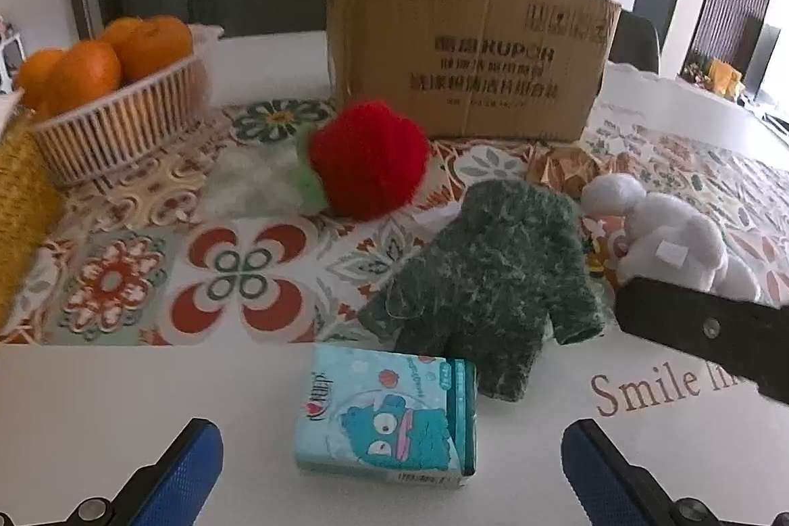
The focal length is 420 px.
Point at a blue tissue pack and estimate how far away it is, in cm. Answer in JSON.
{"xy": [391, 417], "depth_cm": 15.7}
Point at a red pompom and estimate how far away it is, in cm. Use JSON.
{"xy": [369, 157], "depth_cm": 23.4}
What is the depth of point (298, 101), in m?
0.382
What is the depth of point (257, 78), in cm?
42.8
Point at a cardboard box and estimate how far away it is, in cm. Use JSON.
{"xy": [470, 48], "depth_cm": 27.0}
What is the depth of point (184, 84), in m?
0.303
